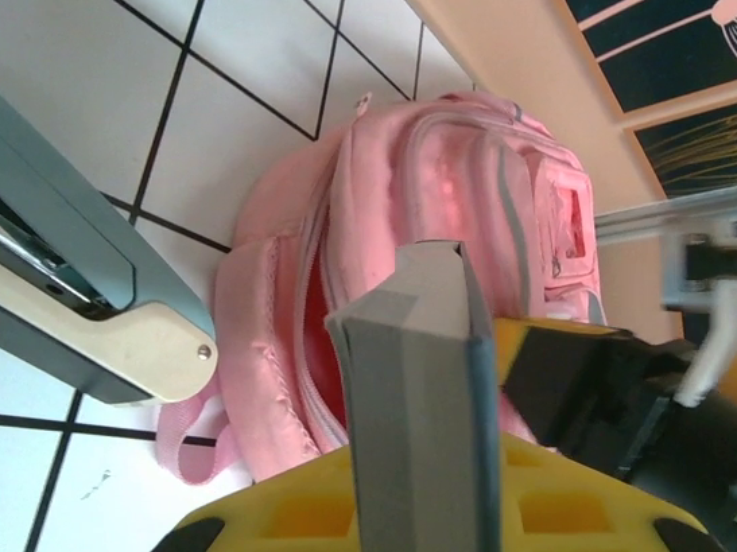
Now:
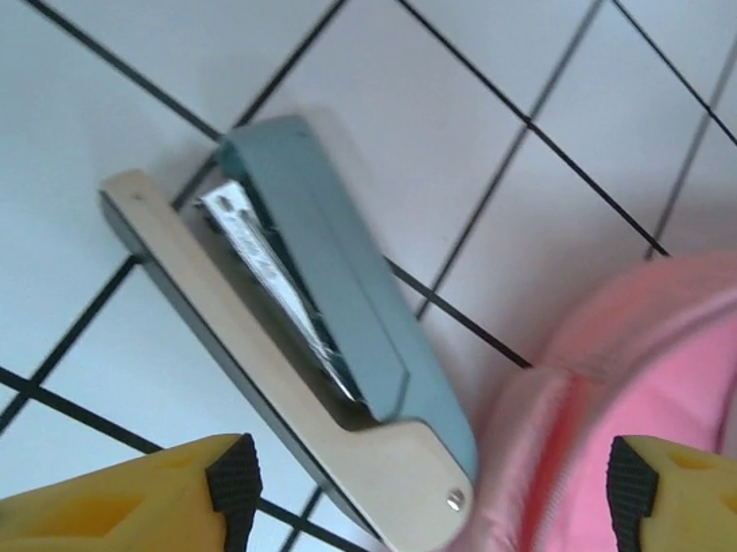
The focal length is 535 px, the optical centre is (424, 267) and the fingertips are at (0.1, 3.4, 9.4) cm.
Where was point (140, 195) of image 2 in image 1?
out of view
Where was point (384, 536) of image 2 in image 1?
[153, 392]
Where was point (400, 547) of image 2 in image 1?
[170, 396]
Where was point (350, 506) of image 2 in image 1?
[116, 378]
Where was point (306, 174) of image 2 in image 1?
out of view
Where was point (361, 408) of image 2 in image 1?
[100, 305]
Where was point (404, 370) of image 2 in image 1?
[131, 266]
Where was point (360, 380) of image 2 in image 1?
[93, 280]
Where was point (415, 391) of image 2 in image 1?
[145, 280]
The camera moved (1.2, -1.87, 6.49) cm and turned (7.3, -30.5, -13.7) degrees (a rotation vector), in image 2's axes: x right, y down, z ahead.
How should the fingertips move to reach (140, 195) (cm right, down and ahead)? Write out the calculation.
Match in image 1: out of view, so can't triangulate
Estimated depth ≈ 14.4 cm
Right of the camera = (x − centre x) × depth / focal length = (140 − 424) × 14.4 / 535 = -7.6 cm
Down from the camera = (y − centre y) × depth / focal length = (195 − 267) × 14.4 / 535 = -1.9 cm
From the fingertips = (right, down, depth) − fingertips = (-7.6, -1.9, 14.4) − (0.1, 3.4, 9.4) = (-7.7, -5.3, 5.0) cm
Would the fingertips close on that exact spot? no
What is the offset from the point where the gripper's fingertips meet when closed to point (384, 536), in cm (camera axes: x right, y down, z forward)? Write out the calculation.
Match in image 1: (153, 392)
Lens distortion: small
Without the rotation = (153, 392) rotated by (-7.3, 30.5, 13.7) degrees = (426, 417)
Disparity in y = 417 − 536 = -119 px
Pixels from centre = 417 − 267 = 150 px
Depth = (focal length × move down − pixels from centre × move ahead) / disparity = (535 × (-1.87) − 150 × 6.49) / (-119) = (-1000.45 − 973.5) / (-119) = -1973.95 / (-119) = 16.6 cm
Right of the camera = (x − centre x) × depth / focal length = (384 − 424) × 16.6 / 535 = -1.2 cm
Down from the camera = (y − centre y) × depth / focal length = (536 − 267) × 16.6 / 535 = 8.3 cm
From the fingertips = (right, down, depth) − fingertips = (-1.2, 8.3, 16.6) − (0.1, 3.4, 9.4) = (-1.3, 4.9, 7.2) cm
Would the fingertips close on that exact spot? no
